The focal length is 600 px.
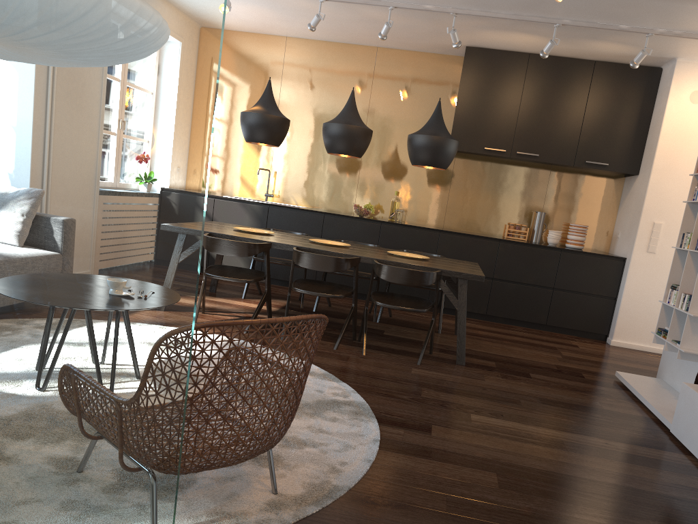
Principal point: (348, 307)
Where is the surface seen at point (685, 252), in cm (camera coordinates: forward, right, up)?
(428, 239, 39)

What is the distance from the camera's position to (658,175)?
5.82 m

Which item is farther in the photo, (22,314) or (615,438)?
(615,438)

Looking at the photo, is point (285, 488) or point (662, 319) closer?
point (285, 488)

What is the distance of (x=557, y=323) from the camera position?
6.33m

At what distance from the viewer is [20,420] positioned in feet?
3.37

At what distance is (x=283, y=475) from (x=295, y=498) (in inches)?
6.9

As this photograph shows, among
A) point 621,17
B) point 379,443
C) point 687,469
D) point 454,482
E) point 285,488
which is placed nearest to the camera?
point 285,488

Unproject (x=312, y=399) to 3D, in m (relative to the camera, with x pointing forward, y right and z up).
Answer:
(3.24, -0.20, -0.49)

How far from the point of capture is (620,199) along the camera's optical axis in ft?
22.0

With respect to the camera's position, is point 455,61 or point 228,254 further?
point 455,61

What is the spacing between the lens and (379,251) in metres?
5.09

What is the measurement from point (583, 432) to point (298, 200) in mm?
4773

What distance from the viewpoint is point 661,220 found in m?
5.88

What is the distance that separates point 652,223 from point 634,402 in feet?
8.17

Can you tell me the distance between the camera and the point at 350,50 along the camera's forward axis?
22.6 ft

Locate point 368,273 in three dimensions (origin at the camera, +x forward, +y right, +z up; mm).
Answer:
(5824, 188, 323)

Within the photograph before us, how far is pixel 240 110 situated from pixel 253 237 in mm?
3134

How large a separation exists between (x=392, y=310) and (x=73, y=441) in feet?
17.5

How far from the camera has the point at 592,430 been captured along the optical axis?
3426mm

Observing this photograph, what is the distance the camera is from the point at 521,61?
6196 millimetres

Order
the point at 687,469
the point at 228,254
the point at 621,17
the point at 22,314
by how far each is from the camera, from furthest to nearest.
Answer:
the point at 621,17 > the point at 228,254 > the point at 687,469 > the point at 22,314

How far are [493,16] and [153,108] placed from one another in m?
4.98
